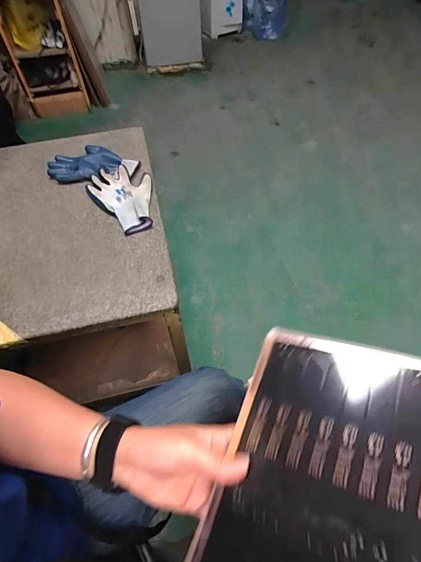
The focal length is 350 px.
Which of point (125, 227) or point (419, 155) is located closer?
point (125, 227)

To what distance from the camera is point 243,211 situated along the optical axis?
1.51 meters

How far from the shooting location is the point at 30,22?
1.62m

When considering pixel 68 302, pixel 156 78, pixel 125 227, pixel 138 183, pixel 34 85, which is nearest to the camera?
pixel 68 302

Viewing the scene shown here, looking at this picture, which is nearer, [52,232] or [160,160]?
[52,232]

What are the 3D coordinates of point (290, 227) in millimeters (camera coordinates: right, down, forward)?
(341, -227, 1487)

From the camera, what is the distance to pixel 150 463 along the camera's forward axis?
316 millimetres

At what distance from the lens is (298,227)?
148.9 centimetres

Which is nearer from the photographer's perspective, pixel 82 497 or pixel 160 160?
pixel 82 497

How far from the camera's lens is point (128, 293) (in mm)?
639

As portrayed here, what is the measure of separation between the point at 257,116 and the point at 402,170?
794 mm

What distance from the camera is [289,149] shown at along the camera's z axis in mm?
1776

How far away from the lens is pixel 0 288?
2.158ft

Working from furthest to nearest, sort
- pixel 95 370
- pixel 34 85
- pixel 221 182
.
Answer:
pixel 34 85
pixel 221 182
pixel 95 370

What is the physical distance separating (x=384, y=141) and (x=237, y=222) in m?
0.90

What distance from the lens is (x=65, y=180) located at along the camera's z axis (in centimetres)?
82.6

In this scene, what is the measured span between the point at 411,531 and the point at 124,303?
19.79 inches

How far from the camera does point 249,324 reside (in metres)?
1.23

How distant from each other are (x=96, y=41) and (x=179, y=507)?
2.44 metres

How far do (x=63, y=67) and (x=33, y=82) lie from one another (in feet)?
0.53

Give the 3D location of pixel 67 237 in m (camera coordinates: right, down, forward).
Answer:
(-0.297, -0.091, 0.731)

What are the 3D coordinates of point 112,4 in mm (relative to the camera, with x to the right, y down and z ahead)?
(-534, -1504, 1911)

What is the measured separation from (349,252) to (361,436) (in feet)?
4.02
